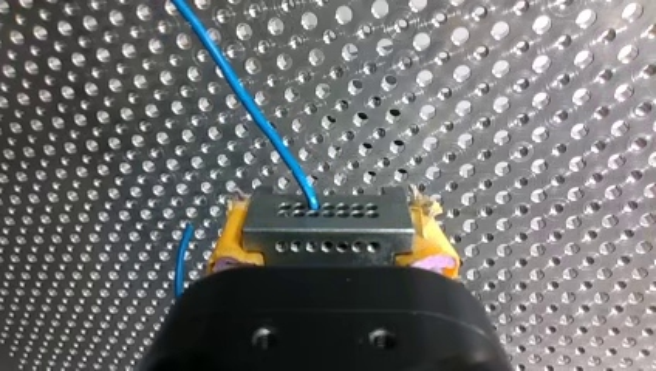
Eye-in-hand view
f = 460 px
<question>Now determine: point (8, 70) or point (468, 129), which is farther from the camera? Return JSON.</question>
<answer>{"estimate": "point (8, 70)"}</answer>
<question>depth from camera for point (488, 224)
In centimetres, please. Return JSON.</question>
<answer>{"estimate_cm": 30.0}</answer>
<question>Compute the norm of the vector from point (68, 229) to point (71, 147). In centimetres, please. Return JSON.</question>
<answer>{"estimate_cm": 8.0}</answer>
